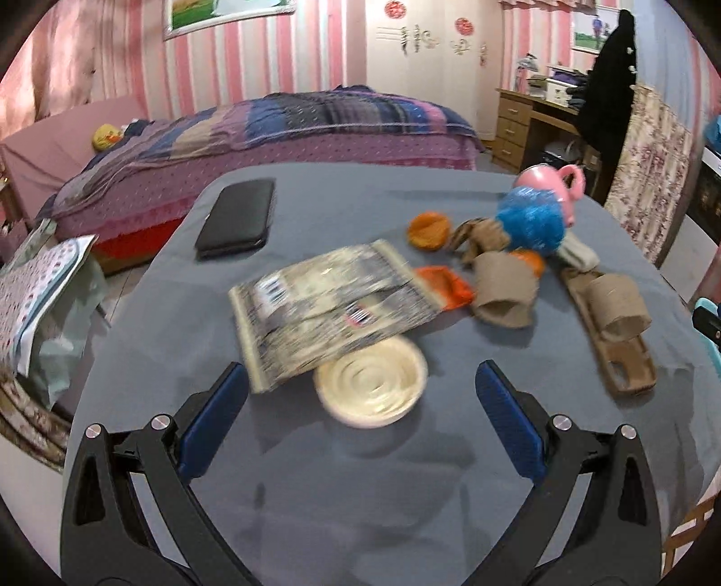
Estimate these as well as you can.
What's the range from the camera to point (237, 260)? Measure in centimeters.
25.2
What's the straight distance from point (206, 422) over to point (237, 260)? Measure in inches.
8.1
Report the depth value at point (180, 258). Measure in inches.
10.2
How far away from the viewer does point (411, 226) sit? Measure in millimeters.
267
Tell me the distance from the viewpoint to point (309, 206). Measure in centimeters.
32.3
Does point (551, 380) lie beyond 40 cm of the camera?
no
